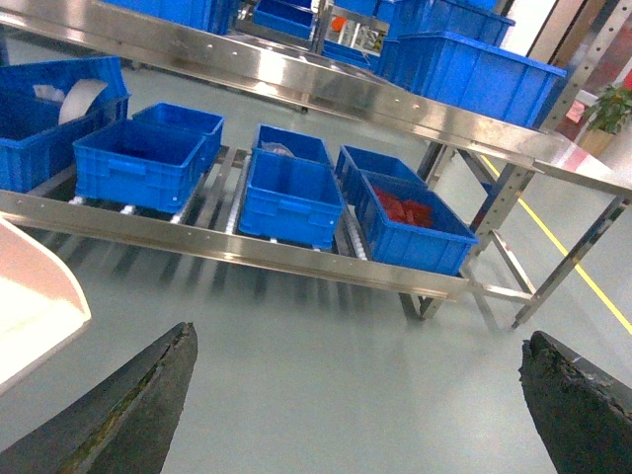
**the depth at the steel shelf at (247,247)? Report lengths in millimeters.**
1280 millimetres

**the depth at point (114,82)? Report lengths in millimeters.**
1680 millimetres

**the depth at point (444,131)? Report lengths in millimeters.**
1068 millimetres

